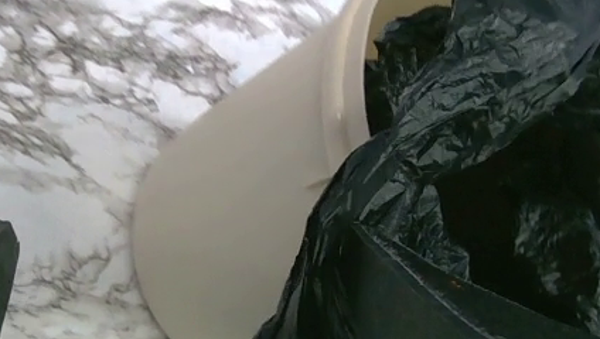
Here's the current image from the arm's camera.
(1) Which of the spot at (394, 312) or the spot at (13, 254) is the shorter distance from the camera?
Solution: The spot at (394, 312)
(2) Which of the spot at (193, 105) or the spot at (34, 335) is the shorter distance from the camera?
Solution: The spot at (34, 335)
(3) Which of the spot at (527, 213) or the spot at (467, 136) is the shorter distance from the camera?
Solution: The spot at (467, 136)
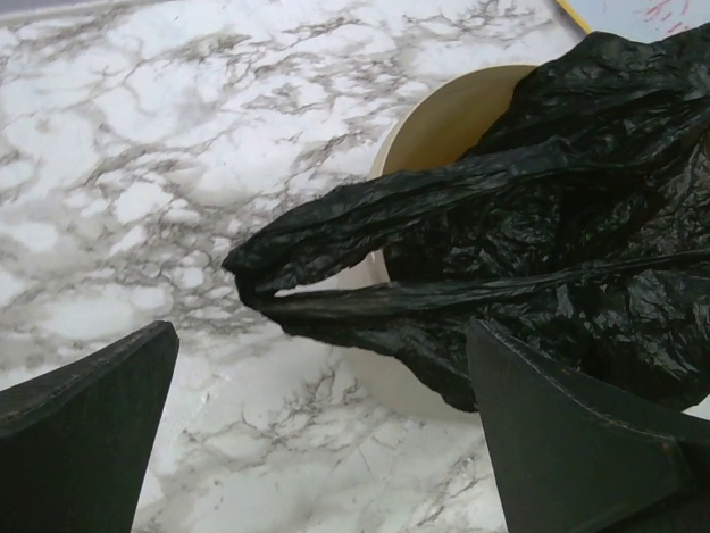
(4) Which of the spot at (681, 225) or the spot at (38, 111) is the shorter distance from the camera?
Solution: The spot at (681, 225)
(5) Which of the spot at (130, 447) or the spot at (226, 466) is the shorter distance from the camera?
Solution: The spot at (130, 447)
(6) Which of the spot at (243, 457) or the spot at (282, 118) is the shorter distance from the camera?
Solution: The spot at (243, 457)
